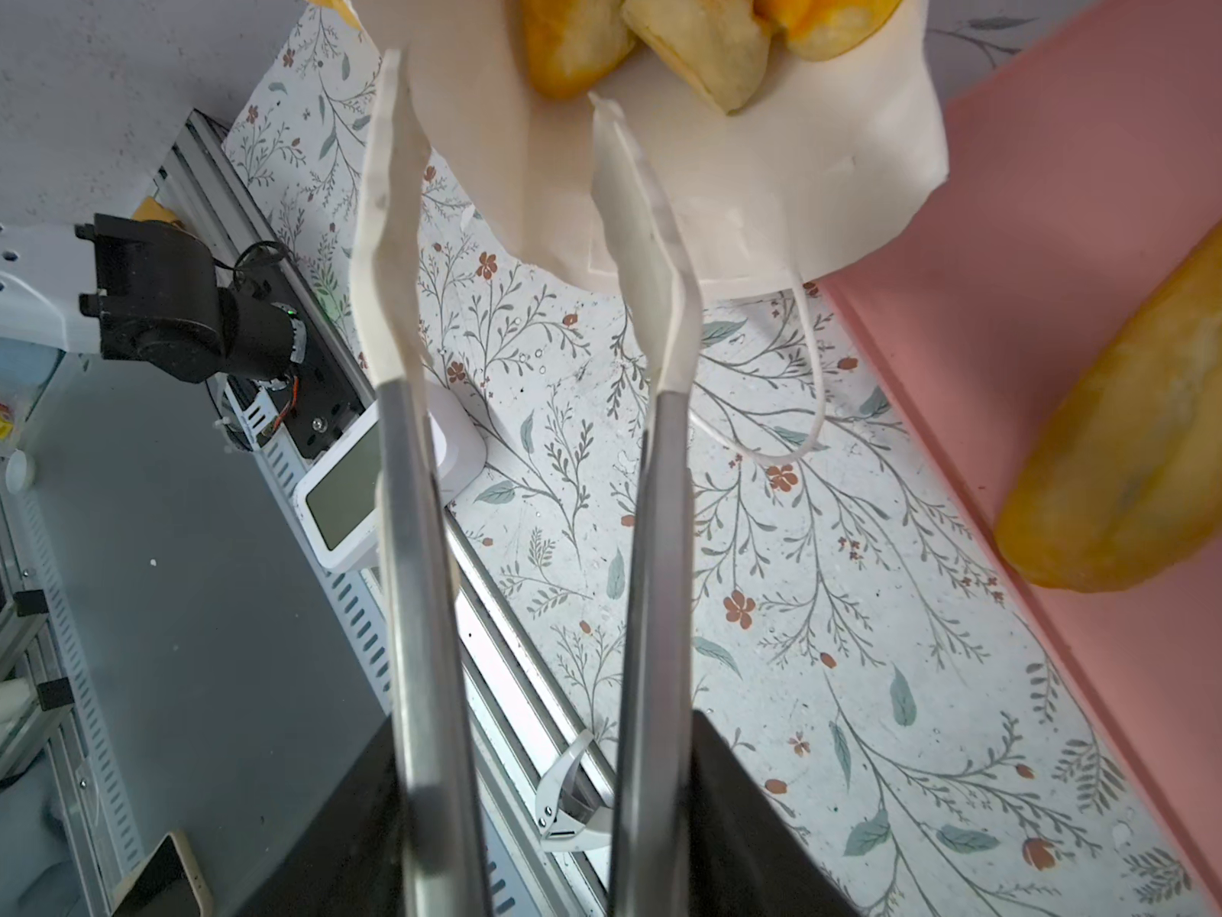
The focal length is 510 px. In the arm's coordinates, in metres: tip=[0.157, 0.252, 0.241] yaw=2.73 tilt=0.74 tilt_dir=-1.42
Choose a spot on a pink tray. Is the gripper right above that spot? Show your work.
Pink tray: pixel (1111, 144)
Where the gripper would land: (543, 739)
Gap right in the picture ~ 0.190 m
Gap up in the picture ~ 0.200 m
Picture right, in the arm's axes = (cos(yaw), sin(yaw)) = (cos(2.73), sin(2.73)) = (-0.916, 0.400)
Picture up, in the arm's axes = (-sin(yaw), cos(yaw)) = (-0.400, -0.916)
Move = gap right * picture right + gap up * picture up = 0.190 * (-0.916, 0.400) + 0.200 * (-0.400, -0.916) = (-0.254, -0.107) m
New position = tip + move = (0.157, 0.252) + (-0.254, -0.107) = (-0.097, 0.145) m
Distance to move = sqrt((-0.254)**2 + (-0.107)**2) = 0.276 m
Lined up (within 0.02 m)? 0.276 >= 0.02, so no
